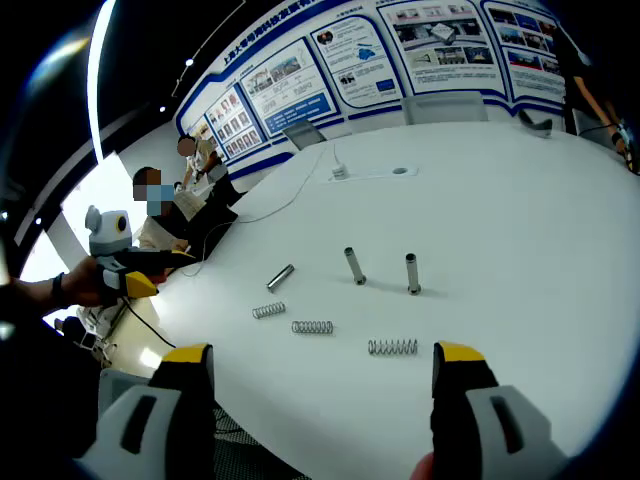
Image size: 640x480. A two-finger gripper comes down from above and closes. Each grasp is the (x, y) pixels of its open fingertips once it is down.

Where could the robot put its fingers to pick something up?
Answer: [[308, 341], [314, 316]]

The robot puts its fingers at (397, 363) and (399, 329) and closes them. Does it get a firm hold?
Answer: Yes

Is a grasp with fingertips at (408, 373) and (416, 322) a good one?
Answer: Yes

